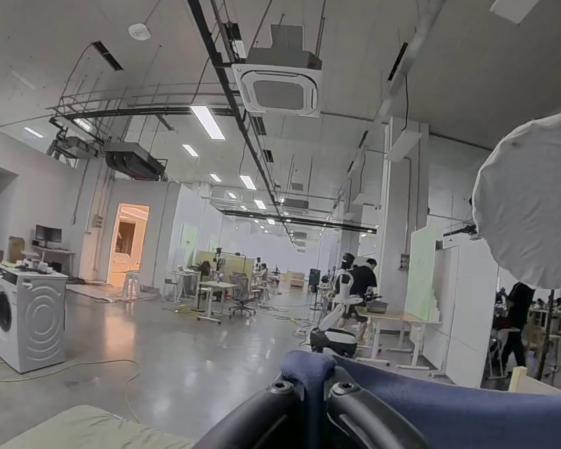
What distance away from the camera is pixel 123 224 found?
700.9 centimetres

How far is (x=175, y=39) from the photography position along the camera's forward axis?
4637 millimetres

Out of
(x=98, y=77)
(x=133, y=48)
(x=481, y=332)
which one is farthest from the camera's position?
(x=98, y=77)

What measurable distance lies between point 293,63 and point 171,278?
5652 millimetres

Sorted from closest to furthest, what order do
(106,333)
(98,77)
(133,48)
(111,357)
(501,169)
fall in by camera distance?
(501,169) < (111,357) < (106,333) < (133,48) < (98,77)

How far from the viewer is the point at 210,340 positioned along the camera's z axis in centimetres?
401.0

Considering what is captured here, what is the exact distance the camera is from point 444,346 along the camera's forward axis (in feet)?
10.189

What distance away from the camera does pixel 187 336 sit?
4.015 m

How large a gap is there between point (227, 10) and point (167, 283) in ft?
19.298

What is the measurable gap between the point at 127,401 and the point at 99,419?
1185mm

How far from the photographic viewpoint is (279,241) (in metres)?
7.728

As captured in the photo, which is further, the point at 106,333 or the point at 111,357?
the point at 106,333

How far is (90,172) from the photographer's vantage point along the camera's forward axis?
653.3 cm

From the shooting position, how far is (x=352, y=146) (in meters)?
7.737

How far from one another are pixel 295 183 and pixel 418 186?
3911 millimetres

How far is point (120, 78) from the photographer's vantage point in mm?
5866

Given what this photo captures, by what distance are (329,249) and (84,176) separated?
697.3 centimetres

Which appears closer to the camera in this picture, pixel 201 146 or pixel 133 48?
pixel 133 48

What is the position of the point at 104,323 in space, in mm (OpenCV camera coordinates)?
(-2783, 1464, 3738)

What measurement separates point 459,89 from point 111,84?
8134mm

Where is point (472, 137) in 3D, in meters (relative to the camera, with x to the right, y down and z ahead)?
(4.838, -2.352, 5.974)

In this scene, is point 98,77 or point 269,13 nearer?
point 269,13

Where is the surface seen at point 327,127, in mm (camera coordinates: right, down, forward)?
(1204, -2579, 7181)
